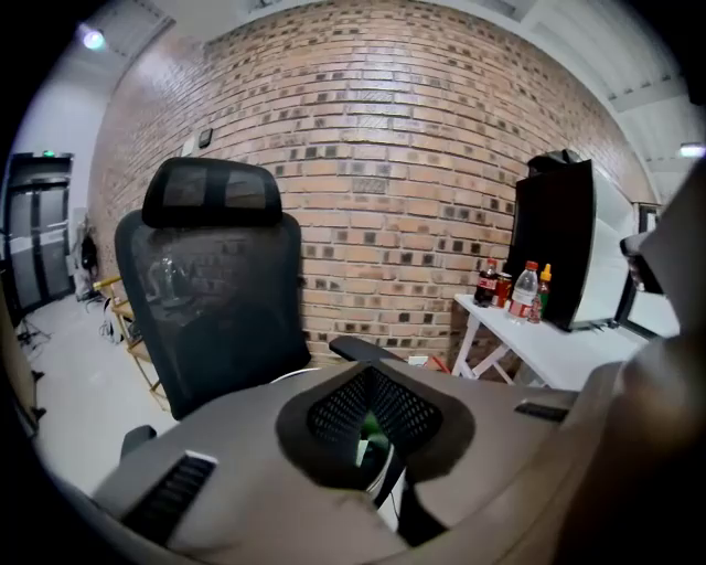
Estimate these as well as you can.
Query: Roughly how far is point (328, 268) from point (299, 334) in the actual scene?
Result: Estimated: 24.8 centimeters.
Query: Estimate the camera's range to point (325, 171).
Result: Close to 50.1 centimeters.
Query: From this vantage point, how far off is point (421, 331)?
Result: I'd estimate 64.5 centimeters.
Query: Which is nearest the camera out of point (264, 349) and point (299, 334)?
Result: Point (264, 349).
Query: how far apart point (375, 256) and point (264, 349)
Result: Roughly 45.5 centimeters in a straight line.
Query: Report the point-to-point distance between point (325, 171) and point (421, 331).
Result: I get 70.2 centimeters.
Query: How far back from the lens is point (319, 326)?
Result: Close to 65.0 centimeters.
Query: Depth estimate for point (375, 256), please.
Result: The depth is 57.3 centimeters.
